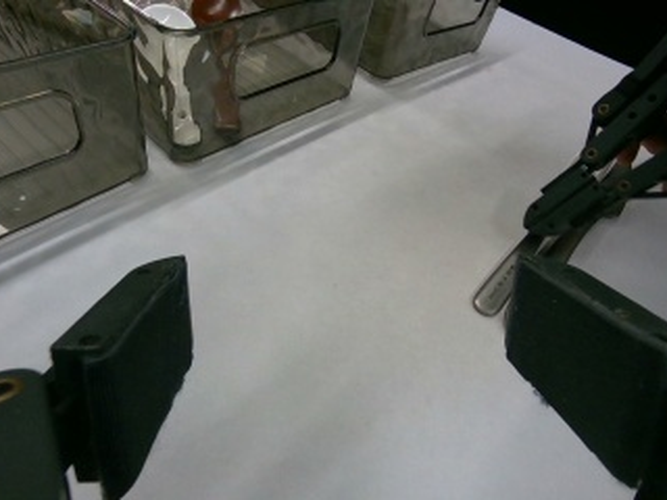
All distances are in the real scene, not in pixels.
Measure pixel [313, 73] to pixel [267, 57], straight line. about 0.032 metres
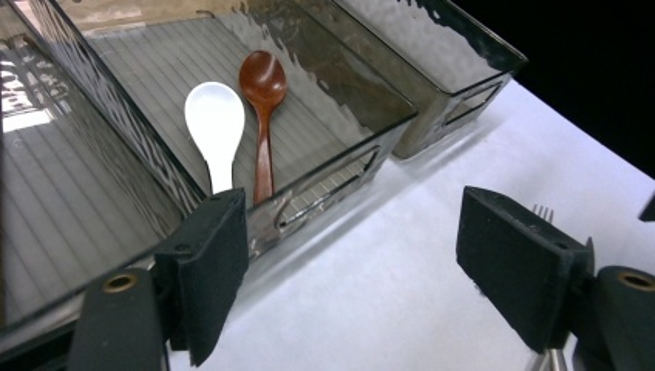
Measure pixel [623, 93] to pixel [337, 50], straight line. about 0.463 metres
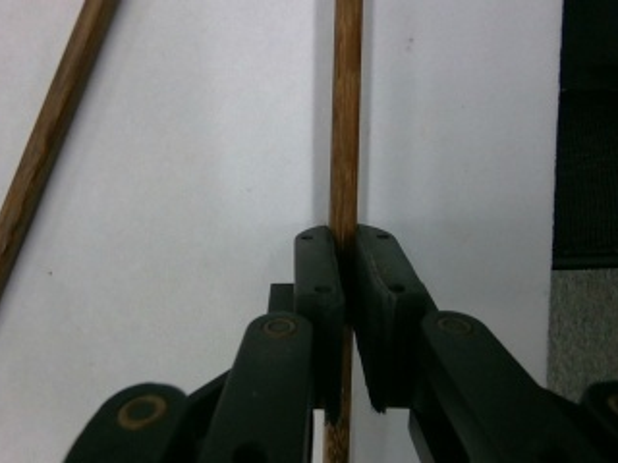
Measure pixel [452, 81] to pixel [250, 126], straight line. about 0.051 metres
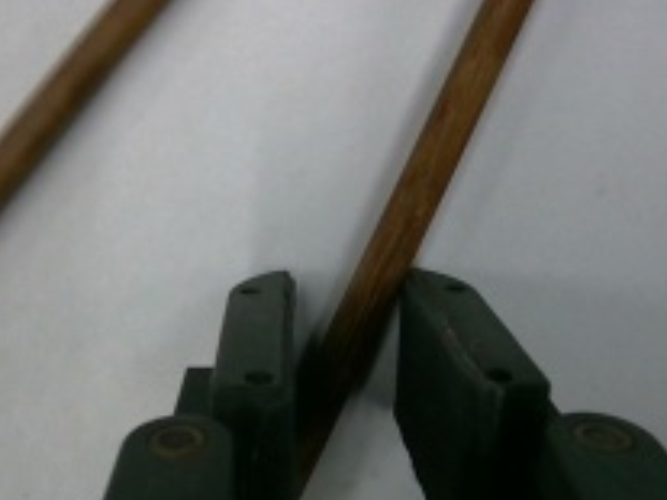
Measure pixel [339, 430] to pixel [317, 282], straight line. about 0.025 metres
